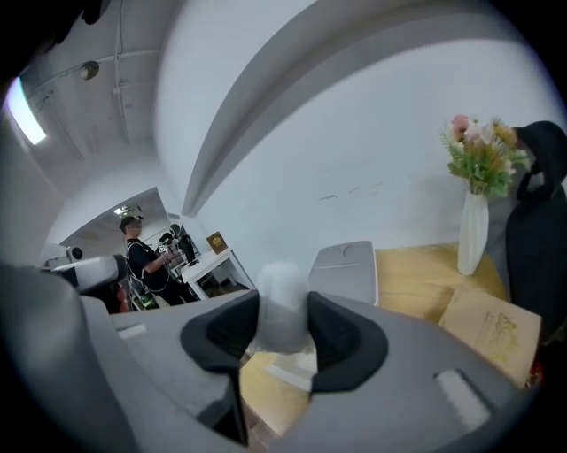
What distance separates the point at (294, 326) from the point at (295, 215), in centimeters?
about 58.4cm
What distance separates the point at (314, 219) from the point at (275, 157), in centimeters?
about 33.7cm
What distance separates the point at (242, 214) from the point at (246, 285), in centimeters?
about 106.2cm
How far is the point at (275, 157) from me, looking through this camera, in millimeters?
about 571mm
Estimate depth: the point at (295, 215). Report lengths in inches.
about 25.9in
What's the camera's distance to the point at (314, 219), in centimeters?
about 60.0cm
